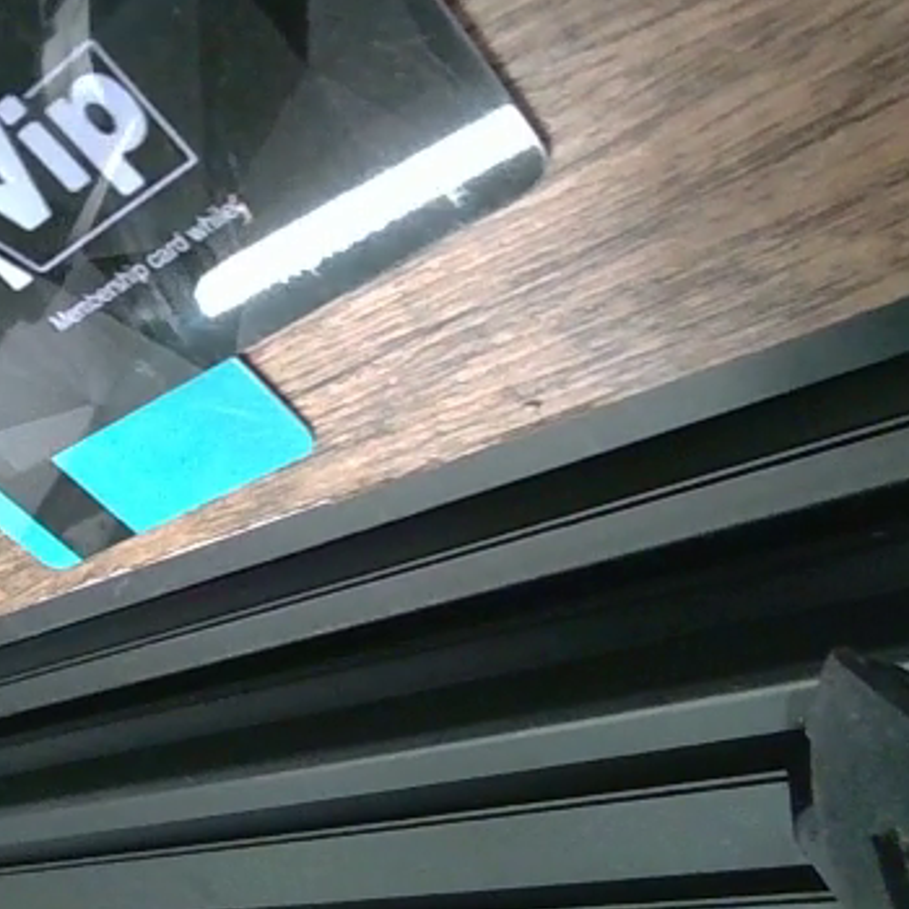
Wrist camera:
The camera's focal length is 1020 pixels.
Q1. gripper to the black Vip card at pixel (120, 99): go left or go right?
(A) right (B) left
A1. B

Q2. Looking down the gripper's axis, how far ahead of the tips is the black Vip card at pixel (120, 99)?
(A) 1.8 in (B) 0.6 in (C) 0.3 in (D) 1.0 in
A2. D

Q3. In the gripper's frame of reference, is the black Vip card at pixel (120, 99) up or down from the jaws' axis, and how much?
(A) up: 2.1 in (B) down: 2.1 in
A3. A

